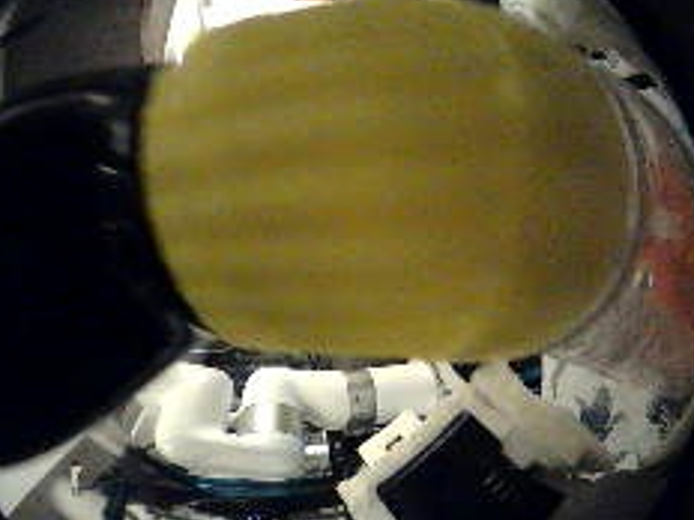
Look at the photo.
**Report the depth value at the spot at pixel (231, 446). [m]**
The spot at pixel (231, 446) sits about 0.183 metres away.

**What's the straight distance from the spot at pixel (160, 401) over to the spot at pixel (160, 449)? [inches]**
My estimate is 3.0 inches.

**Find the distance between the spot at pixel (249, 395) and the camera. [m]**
0.263 metres.

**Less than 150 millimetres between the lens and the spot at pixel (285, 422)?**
no

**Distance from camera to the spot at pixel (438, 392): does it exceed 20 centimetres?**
yes

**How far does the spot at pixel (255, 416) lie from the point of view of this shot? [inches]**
Estimated at 9.0 inches.

